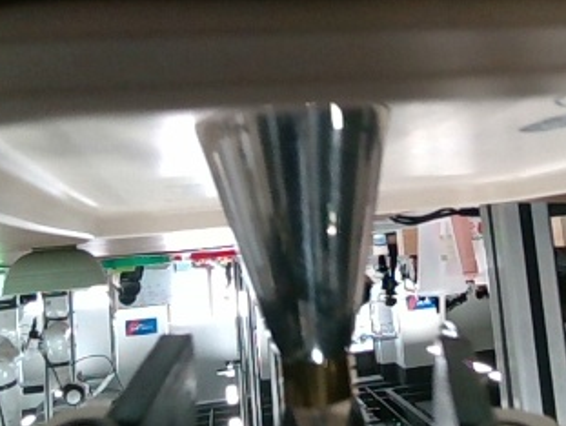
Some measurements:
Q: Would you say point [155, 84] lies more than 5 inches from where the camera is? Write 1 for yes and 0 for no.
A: 0
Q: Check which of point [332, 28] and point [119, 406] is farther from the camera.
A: Point [119, 406].
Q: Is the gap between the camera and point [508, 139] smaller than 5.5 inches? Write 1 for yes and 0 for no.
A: 0
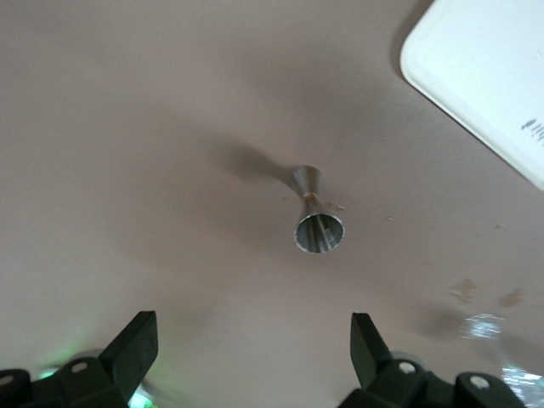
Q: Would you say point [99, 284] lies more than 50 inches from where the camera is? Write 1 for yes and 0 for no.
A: 0
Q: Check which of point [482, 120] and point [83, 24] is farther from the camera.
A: Point [482, 120].
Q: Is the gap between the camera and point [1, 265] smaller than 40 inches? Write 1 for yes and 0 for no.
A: 1
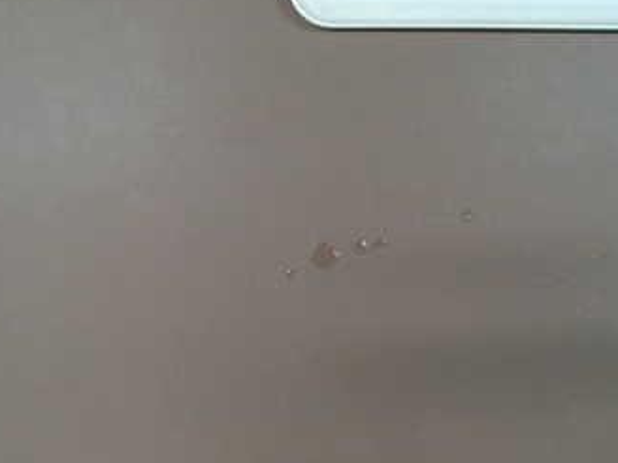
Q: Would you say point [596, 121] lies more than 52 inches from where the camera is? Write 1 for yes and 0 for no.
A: 0
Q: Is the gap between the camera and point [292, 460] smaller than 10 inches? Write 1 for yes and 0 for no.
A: 0
